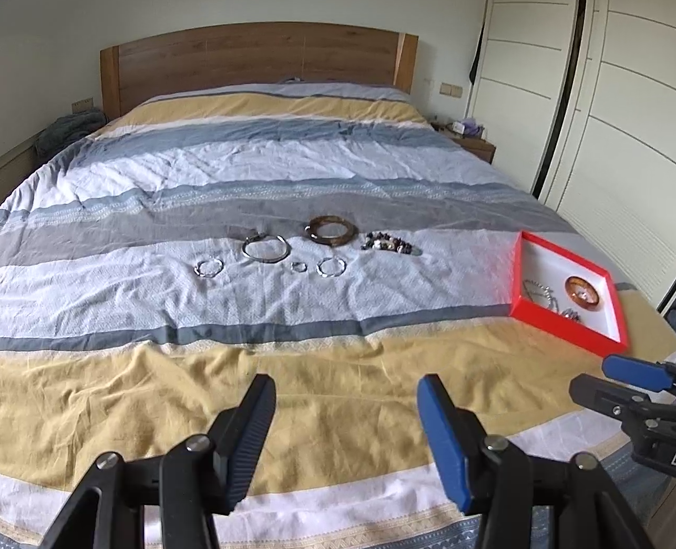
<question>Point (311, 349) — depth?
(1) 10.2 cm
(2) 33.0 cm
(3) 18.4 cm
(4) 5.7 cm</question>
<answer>2</answer>
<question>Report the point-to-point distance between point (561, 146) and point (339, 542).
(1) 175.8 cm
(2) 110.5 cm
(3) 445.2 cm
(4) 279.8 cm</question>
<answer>1</answer>
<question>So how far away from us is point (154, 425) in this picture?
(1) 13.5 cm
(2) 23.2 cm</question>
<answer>2</answer>
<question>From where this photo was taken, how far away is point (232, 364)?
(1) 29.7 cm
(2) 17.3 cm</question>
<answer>1</answer>
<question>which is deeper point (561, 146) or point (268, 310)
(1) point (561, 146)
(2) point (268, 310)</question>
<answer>1</answer>
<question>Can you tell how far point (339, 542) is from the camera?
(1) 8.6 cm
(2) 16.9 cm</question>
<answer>2</answer>
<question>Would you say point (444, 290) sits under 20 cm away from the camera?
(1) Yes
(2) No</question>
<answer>2</answer>
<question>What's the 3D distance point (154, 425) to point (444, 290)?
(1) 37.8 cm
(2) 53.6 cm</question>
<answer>1</answer>
